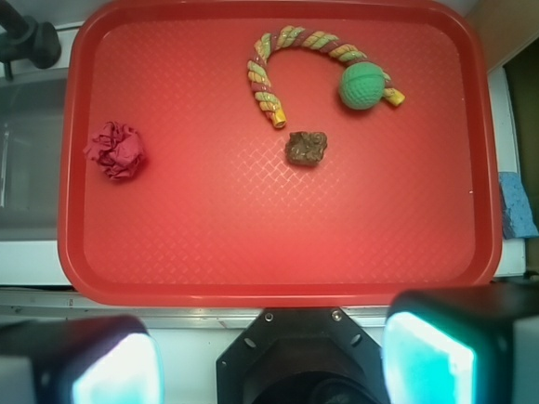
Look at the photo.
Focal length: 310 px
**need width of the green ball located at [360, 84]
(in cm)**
4.0 cm

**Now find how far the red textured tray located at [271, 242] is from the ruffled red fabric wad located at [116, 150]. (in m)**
0.160 m

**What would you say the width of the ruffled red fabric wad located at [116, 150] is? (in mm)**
46 mm

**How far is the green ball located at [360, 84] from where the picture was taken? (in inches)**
10.5 in

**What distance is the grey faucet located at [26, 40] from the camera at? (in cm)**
26.8 cm

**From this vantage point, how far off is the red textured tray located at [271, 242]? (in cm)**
29.1 cm

